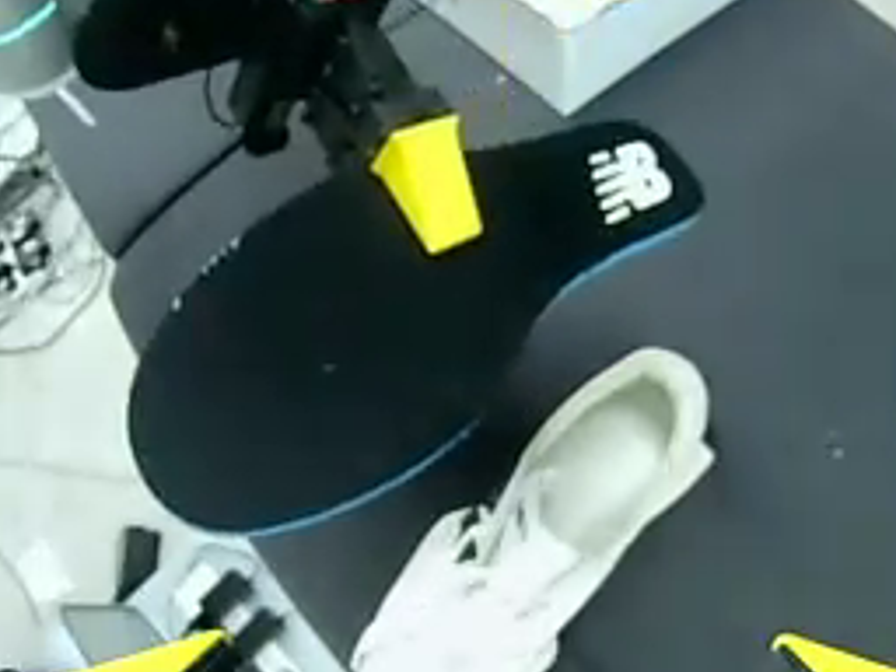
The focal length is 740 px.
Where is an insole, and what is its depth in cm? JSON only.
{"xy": [334, 351], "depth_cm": 20.2}
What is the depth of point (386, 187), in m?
0.232
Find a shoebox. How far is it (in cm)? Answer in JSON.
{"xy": [614, 15], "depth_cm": 49.1}
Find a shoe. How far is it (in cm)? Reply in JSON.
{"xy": [467, 631], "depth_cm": 40.0}
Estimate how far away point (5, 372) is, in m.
1.446
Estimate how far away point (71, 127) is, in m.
0.642
